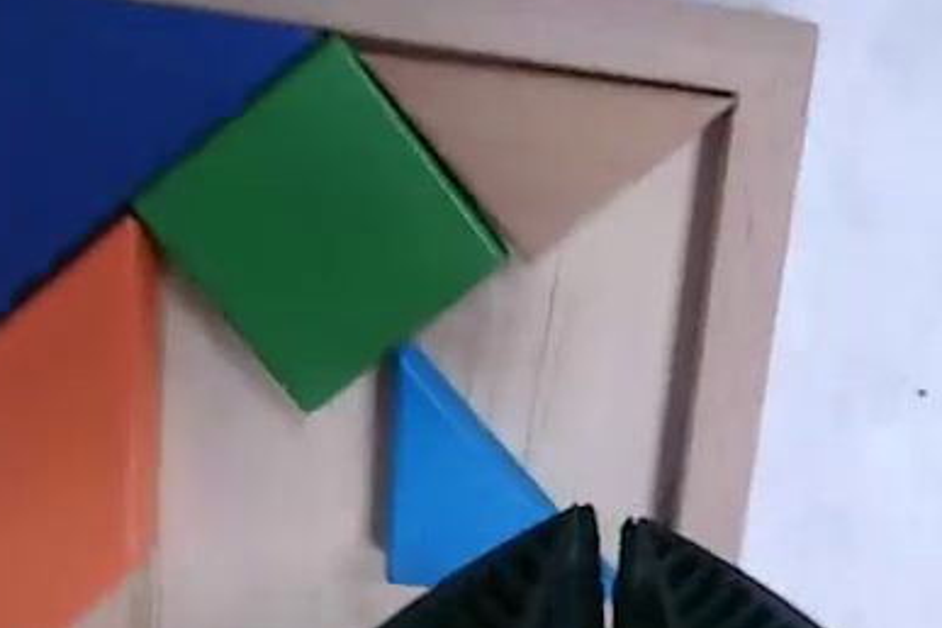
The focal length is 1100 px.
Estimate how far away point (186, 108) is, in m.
0.142
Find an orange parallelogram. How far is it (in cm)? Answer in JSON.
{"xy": [52, 466], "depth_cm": 15.2}
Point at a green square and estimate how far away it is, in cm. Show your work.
Location: (320, 220)
Endpoints: (233, 120), (403, 339)
Size in the image = sqrt((403 - 233)^2 + (339 - 120)^2) = 277 px
True size ≈ 3.5 cm
Distance = focal length * true size / size in the image = 1100 * 3.5 / 277 = 13.9 cm
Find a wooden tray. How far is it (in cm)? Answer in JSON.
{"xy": [767, 293], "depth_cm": 15.1}
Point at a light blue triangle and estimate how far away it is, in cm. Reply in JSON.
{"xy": [451, 475], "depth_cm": 15.9}
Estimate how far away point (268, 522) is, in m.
0.163
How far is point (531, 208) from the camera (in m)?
0.147
